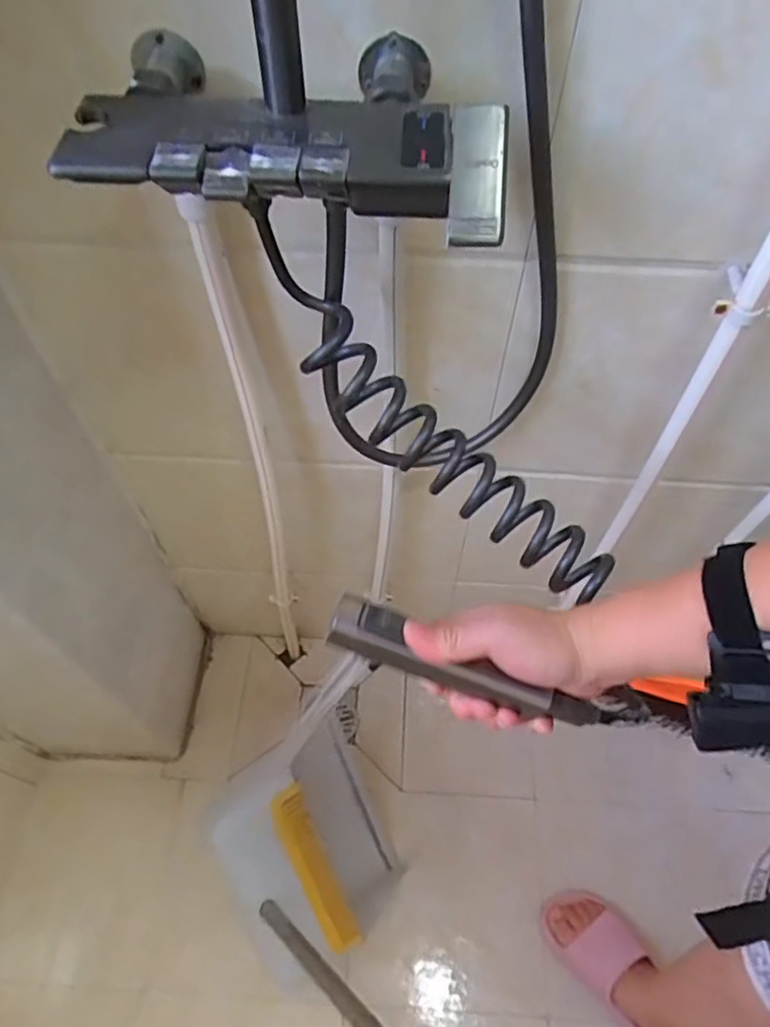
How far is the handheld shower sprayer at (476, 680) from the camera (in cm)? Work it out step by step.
Endpoints: (337, 604), (592, 725)
Physical span ≈ 17.2 cm
Span in pixels = sqrt((592 - 337)^2 + (725 - 604)^2) = 282 px
Focal length ≈ 680 px
Depth = focal length * physical span / span in pixels = 680 * 17.2 / 282 = 41.5 cm
